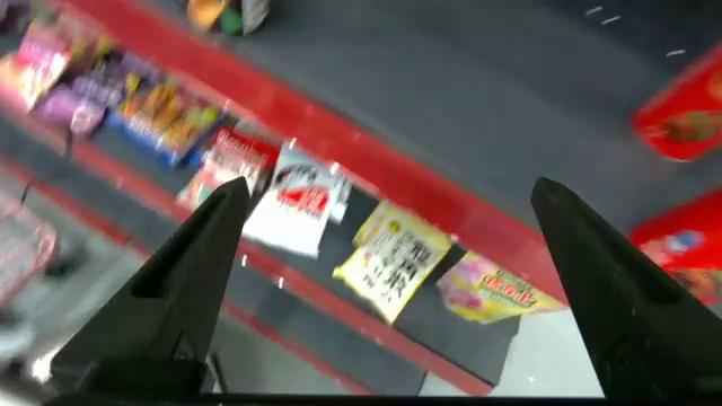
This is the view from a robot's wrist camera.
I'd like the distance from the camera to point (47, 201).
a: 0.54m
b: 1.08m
b

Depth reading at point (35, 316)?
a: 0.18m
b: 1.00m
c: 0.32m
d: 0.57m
b

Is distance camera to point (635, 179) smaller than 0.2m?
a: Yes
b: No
b

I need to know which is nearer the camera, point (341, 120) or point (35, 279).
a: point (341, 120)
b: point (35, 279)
a

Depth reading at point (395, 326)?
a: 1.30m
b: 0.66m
b

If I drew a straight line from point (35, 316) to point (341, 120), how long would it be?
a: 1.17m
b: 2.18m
a

